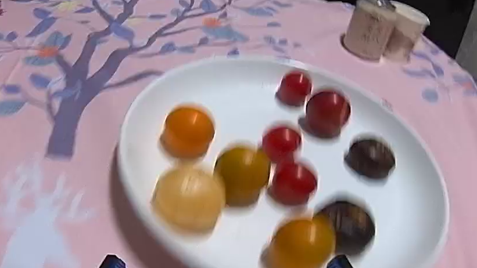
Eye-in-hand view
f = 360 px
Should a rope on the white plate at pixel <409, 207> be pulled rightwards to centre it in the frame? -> No.
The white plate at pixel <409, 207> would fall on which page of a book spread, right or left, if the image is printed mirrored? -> Left.
